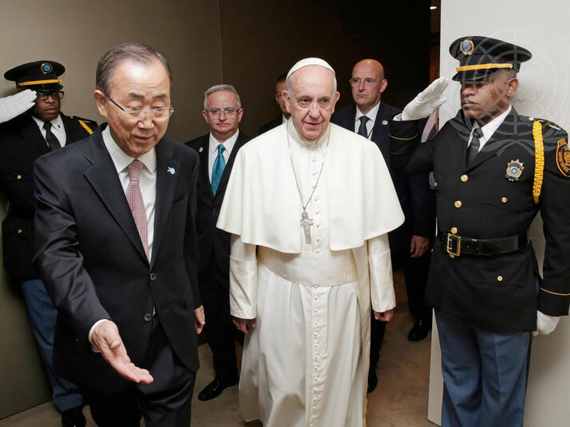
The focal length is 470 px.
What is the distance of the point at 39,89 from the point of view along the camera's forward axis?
2.81m

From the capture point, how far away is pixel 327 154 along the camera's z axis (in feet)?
7.70

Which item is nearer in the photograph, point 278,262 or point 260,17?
point 278,262

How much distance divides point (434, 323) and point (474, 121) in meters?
1.22

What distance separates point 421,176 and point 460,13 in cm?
126

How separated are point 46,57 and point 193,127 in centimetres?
124

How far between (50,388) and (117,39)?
8.32 ft

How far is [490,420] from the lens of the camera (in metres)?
2.31

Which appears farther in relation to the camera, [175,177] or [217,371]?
[217,371]

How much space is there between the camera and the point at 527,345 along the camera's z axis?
2.21 meters

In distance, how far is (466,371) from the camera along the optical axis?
2.41 meters

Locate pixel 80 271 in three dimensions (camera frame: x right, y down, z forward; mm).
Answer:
(-662, 189, 1539)

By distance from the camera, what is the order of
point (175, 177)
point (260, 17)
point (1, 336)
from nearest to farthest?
point (175, 177) → point (1, 336) → point (260, 17)

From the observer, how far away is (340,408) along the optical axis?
2.42 m

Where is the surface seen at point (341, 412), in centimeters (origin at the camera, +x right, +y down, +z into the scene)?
(29, 101, 242)

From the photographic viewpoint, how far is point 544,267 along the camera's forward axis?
6.84ft

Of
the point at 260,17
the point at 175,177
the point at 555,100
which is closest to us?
the point at 175,177

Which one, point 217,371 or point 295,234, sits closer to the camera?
point 295,234

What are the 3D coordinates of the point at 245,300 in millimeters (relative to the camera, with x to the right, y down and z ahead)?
(-206, 453, 2484)

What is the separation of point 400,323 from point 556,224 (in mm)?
2548

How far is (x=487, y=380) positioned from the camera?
2283 mm

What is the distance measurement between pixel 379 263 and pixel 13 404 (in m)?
2.63

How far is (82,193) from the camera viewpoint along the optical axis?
1.60m
